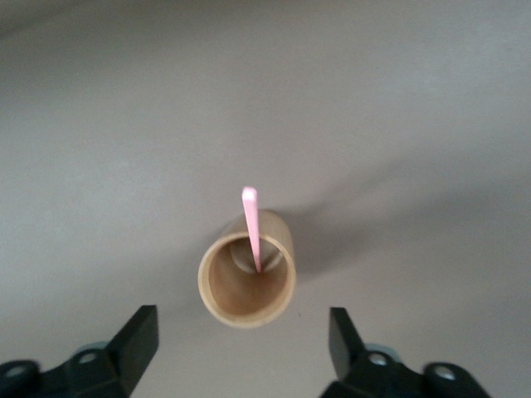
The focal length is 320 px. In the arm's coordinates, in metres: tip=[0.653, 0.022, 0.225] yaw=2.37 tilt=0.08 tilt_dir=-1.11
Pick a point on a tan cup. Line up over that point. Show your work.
Tan cup: pixel (246, 298)
Going straight down, the gripper lands at: (270, 232)
Gap right in the image ≈ -0.020 m
Gap up in the image ≈ -0.049 m
Image right, in the arm's axes = (cos(yaw), sin(yaw)) = (cos(2.37), sin(2.37)) = (-0.717, 0.697)
Image up, in the arm's axes = (-sin(yaw), cos(yaw)) = (-0.697, -0.717)
Move = gap right × image right + gap up × image up = -0.020 × (-0.717, 0.697) + (-0.049) × (-0.697, -0.717) = (0.048, 0.021) m
Goal = tip + move = (0.653, 0.022) + (0.048, 0.021) = (0.701, 0.043) m
Length of the move = √(0.048² + 0.021²) = 0.052 m
Lined up before the move (within 0.02 m)? 0.052 ≥ 0.02, so no
